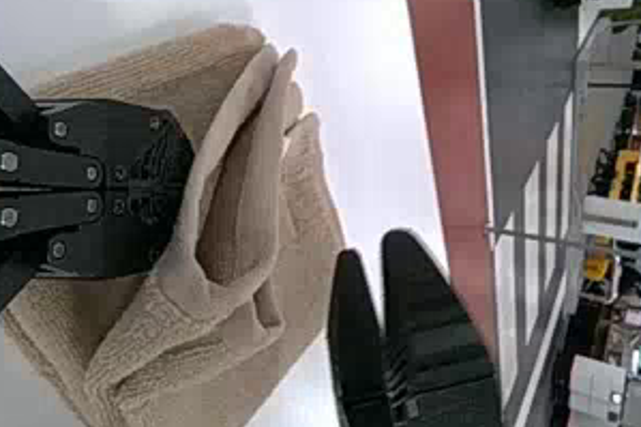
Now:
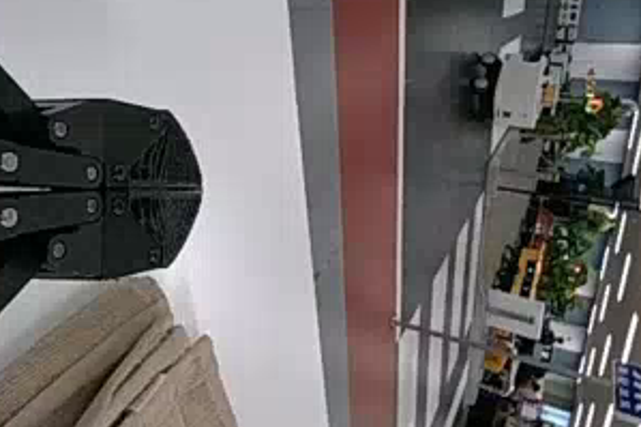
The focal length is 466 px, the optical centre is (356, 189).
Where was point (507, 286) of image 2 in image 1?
[604, 191]
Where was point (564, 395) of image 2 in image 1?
out of view
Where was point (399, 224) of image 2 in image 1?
[485, 128]
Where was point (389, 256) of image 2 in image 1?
[476, 162]
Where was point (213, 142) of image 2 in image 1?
out of view
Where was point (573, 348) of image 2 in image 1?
out of view
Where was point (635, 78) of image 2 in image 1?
out of view
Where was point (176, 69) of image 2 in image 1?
out of view
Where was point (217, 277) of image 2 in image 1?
[312, 67]
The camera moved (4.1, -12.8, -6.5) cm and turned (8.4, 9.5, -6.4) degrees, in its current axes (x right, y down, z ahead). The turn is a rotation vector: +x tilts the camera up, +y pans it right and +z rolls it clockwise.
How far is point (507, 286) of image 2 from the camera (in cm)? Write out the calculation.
Match in image 1: (604, 191)
Lens distortion: small
Corrected for the turn = (604, 191) rotated by (-8.4, -9.5, 6.4) degrees = (510, 279)
Parallax in y = 279 - 286 = -7 px, too small to triangulate
Depth ~ 876.6 cm
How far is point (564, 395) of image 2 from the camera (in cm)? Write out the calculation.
Match in image 1: out of view, so can't triangulate
Depth ~ 1221.9 cm
